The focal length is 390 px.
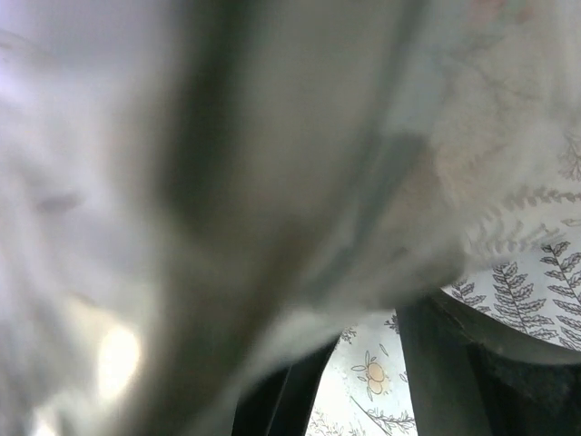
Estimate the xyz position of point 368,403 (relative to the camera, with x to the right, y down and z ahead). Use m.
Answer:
(0.041, 0.097, 0.200)

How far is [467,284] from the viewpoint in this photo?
0.16 meters

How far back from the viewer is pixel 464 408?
2.78 inches

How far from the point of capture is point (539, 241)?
134mm

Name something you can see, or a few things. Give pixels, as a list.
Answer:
- blurred clear shaker [238, 182]

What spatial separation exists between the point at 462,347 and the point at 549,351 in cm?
1.5

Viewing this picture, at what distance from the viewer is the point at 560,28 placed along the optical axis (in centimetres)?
12.3

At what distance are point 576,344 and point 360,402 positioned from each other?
0.11 meters

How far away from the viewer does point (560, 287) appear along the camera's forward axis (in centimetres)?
13.0

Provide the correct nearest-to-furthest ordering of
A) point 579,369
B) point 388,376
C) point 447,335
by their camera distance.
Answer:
1. point 579,369
2. point 447,335
3. point 388,376

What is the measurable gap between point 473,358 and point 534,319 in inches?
3.67

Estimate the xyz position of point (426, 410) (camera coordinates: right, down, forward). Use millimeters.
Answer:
(36, 51, 100)

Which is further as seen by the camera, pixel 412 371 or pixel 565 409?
pixel 412 371

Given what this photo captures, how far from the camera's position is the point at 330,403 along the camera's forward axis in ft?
0.72

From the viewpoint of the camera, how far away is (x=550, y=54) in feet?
0.41

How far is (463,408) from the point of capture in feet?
0.23

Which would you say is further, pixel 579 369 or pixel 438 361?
pixel 438 361

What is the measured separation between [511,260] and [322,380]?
0.13 m
